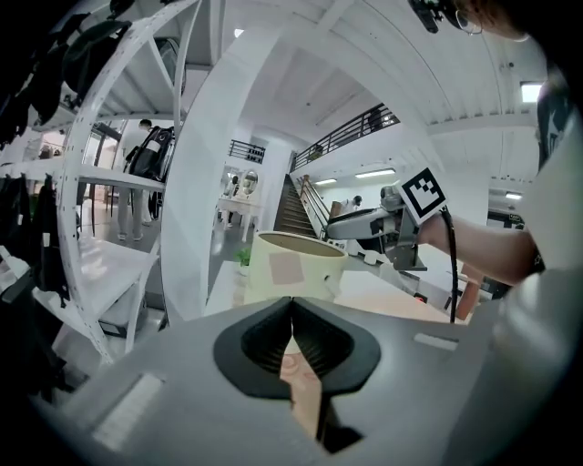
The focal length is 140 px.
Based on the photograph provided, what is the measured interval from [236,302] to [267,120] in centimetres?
660.7

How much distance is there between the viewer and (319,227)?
4.075 metres

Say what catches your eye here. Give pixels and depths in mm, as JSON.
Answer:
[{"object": "container", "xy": [294, 265], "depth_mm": 173}]

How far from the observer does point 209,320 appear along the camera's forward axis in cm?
6.4

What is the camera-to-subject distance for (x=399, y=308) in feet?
1.254

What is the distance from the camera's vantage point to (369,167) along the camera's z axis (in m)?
3.421

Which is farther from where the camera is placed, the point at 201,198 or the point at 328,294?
the point at 201,198

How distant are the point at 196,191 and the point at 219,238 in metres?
2.323

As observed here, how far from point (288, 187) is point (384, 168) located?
2384 millimetres

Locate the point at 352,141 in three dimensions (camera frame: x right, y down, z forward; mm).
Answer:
(1514, -2216, 2883)

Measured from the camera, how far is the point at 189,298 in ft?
1.992

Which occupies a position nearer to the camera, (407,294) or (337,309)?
(337,309)

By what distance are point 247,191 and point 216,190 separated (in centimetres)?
259.8

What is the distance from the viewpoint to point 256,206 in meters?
2.680

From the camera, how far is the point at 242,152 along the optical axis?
529.5 cm

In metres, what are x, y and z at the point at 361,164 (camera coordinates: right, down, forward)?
(1.991, -1.893, 3.421)

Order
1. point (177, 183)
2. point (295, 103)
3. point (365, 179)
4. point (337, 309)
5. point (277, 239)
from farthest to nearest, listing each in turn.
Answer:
1. point (295, 103)
2. point (365, 179)
3. point (177, 183)
4. point (277, 239)
5. point (337, 309)

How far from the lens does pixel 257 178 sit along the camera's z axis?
3.152 metres
